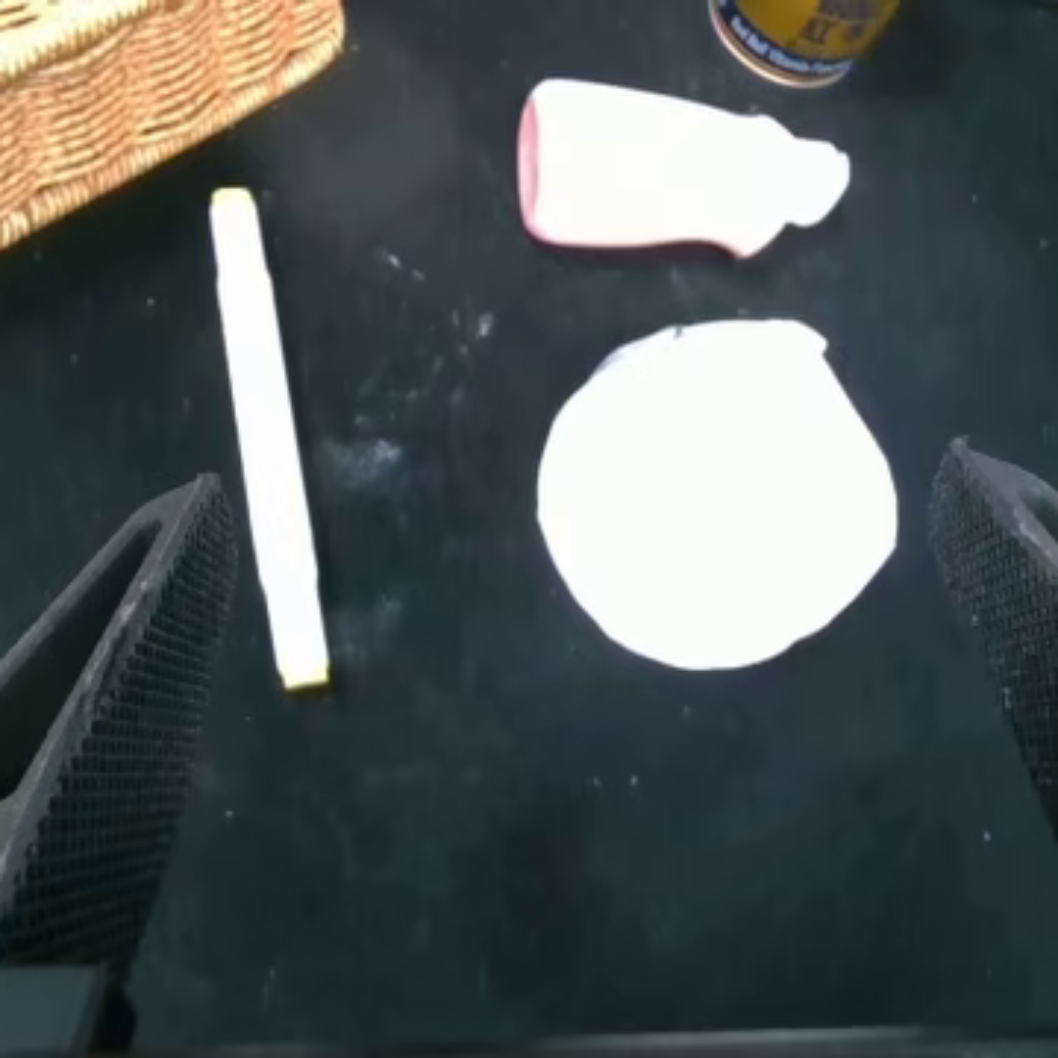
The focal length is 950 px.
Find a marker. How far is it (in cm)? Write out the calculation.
Location: (265, 427)
Edge pixels: (228, 188), (306, 690)
Size in the image = √((306 − 228)² + (690 − 188)²) = 508 px
Actual size ≈ 15.3 cm
Depth = focal length × actual size ÷ size in the image = 950 × 15.3 ÷ 508 = 28.6 cm
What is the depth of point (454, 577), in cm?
28.4
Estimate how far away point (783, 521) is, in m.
0.28
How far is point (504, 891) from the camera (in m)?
0.26
